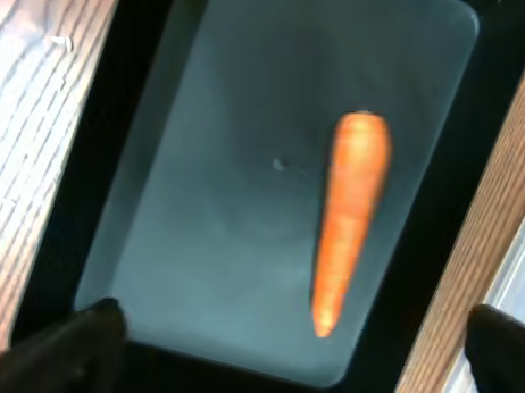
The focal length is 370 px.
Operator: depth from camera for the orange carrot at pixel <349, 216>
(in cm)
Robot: roughly 20.9 cm
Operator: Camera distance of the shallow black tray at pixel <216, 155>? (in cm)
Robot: roughly 20.3 cm
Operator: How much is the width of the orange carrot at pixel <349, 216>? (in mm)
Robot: roughly 27 mm
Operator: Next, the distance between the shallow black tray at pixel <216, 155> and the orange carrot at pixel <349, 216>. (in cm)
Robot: roughly 8.2 cm
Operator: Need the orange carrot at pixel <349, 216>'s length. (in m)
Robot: roughly 0.131 m
